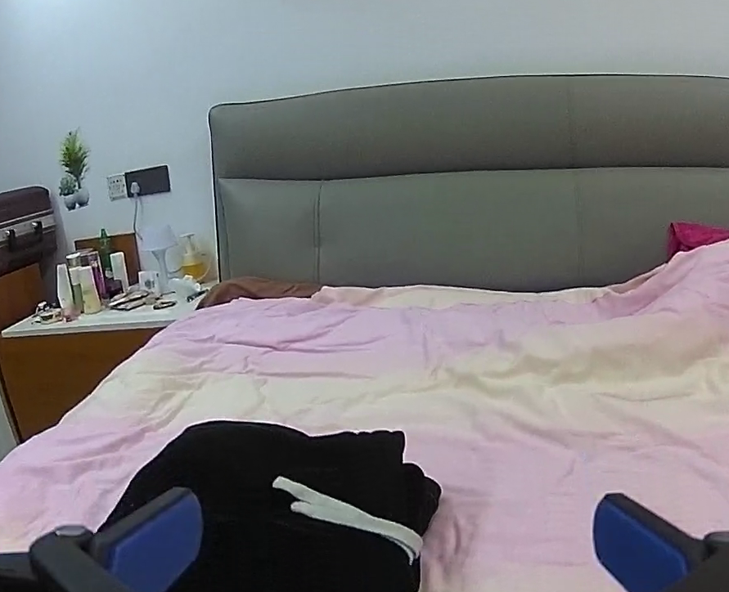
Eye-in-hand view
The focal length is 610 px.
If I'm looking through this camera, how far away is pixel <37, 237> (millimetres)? I'd say 1827 mm.
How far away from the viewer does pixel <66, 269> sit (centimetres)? 162.7 cm from the camera.
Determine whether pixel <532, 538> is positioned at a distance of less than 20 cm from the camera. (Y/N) N
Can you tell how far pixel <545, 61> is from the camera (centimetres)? Its depth is about 143.4 cm.
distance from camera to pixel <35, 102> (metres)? That's 1.856 m.
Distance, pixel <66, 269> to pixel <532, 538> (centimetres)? Somewhere around 153.6 cm.
